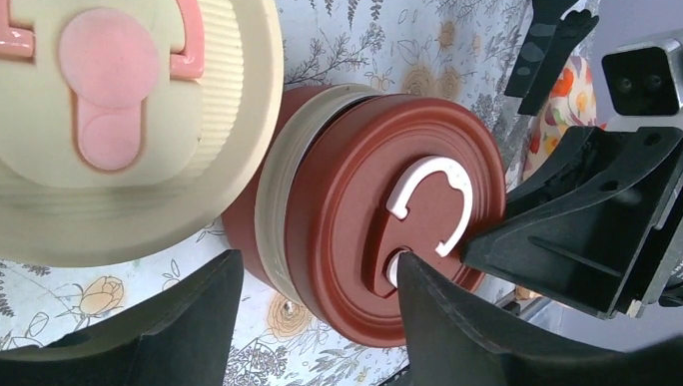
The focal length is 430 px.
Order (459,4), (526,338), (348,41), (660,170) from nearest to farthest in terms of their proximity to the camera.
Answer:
(526,338) < (660,170) < (348,41) < (459,4)

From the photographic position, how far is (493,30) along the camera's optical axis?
0.37 m

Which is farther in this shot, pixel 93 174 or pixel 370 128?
pixel 370 128

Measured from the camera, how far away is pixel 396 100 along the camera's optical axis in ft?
0.58

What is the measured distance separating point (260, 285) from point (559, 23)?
1.242 ft

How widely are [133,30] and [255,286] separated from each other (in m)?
0.16

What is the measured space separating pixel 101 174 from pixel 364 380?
28.8cm

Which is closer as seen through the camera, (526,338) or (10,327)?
(526,338)

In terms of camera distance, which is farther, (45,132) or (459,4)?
(459,4)

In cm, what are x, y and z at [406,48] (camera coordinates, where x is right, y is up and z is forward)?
(4.4, 9.8, 29.6)

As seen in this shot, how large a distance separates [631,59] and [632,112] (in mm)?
33

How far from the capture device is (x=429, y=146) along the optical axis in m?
0.19

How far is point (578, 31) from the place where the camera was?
423 mm

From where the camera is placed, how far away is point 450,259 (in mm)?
212

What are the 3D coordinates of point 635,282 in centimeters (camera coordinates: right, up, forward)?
(15.2, -4.7, 22.4)

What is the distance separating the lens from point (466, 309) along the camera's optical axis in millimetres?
92

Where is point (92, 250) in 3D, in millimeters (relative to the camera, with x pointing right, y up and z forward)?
(-69, -16, 115)

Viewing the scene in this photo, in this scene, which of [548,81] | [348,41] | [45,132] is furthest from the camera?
[548,81]

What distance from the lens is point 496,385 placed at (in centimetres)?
6.5

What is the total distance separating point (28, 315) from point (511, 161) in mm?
421

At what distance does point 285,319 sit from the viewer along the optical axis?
0.865 ft

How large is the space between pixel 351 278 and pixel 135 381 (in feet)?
0.40

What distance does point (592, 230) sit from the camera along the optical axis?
223 mm
